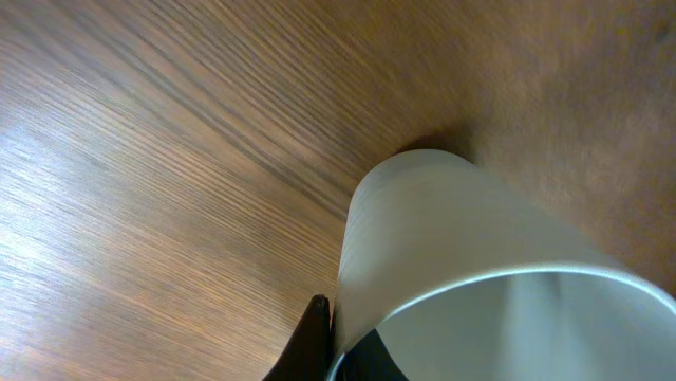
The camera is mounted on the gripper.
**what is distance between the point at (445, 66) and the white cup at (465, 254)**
about 85 millimeters

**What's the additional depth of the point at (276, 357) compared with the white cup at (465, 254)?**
about 135 millimeters

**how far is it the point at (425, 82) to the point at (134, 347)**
about 213 millimeters

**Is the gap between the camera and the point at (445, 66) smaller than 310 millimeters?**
yes

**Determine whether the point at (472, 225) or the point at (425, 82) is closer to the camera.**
the point at (472, 225)

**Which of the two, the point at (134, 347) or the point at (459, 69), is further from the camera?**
the point at (134, 347)

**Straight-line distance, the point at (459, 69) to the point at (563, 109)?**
about 45 millimeters

